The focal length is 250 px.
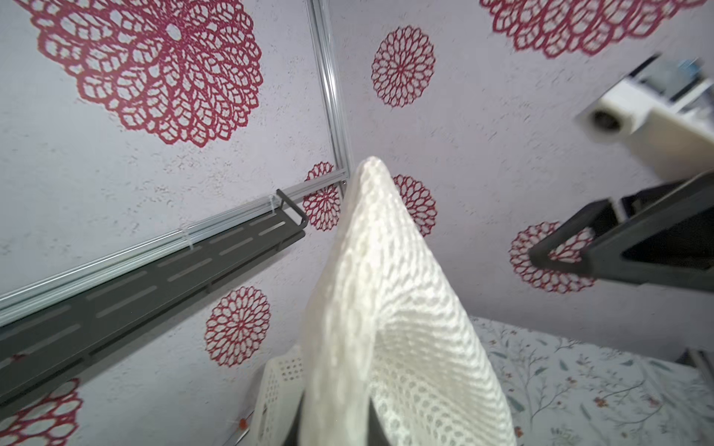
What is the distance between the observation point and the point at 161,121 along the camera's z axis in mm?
436

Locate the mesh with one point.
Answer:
(387, 309)

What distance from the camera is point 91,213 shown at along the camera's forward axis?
0.376m

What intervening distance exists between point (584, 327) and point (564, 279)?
0.120m

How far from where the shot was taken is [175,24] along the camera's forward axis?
0.446 m

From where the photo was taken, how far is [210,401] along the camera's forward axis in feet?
1.732

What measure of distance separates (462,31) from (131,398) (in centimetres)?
92.3

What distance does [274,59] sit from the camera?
61.2cm

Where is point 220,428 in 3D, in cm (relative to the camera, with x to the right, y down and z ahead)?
(-25.8, 42.4, 54.3)

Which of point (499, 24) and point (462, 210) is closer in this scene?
point (499, 24)

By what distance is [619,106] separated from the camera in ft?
0.492

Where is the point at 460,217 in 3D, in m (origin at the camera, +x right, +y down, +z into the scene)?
(0.328, -0.007, 0.676)

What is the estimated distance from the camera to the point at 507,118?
1.790 ft

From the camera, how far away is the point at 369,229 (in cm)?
7.8

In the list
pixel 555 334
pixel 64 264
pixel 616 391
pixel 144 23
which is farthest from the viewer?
pixel 555 334

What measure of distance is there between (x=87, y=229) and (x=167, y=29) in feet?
1.121

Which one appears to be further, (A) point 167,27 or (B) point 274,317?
(B) point 274,317

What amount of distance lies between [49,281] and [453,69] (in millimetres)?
795
